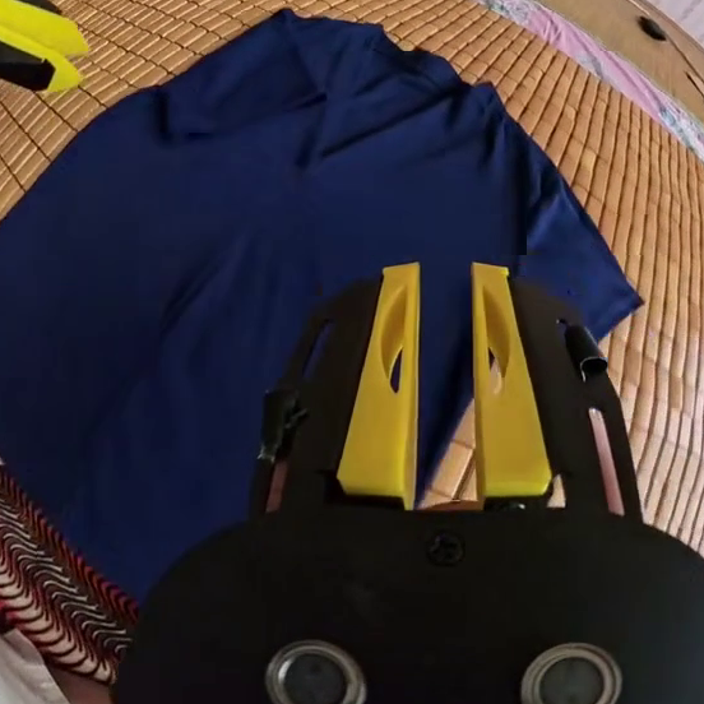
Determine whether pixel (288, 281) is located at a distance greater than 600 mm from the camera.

No

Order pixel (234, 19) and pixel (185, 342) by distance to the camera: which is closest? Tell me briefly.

Closer: pixel (185, 342)

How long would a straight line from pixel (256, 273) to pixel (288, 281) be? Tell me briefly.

Looks like 25 mm.

